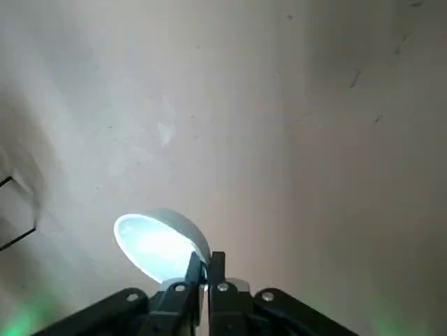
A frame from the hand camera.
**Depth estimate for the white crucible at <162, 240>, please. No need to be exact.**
The distance between the lens and the white crucible at <162, 240> is 17 centimetres.

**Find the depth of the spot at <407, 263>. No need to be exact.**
Measured from the camera, the spot at <407, 263> is 42 centimetres away.

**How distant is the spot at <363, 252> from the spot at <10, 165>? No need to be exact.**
The spot at <363, 252> lies at a distance from the spot at <10, 165> of about 56 centimetres.

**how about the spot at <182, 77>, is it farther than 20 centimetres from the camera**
yes

